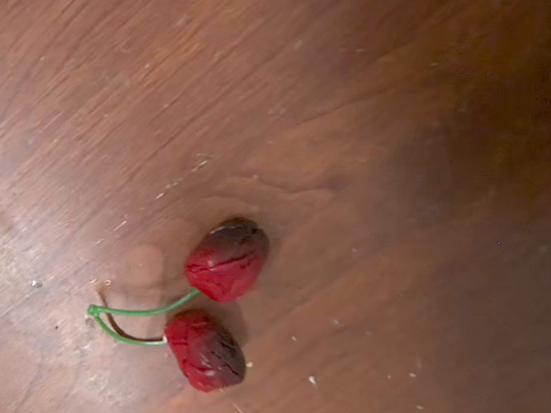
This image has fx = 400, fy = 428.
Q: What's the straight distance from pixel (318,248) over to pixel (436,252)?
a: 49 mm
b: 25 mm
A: a
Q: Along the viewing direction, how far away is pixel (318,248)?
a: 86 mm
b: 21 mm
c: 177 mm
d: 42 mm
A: c
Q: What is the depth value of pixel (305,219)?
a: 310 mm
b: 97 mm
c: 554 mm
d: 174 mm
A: d
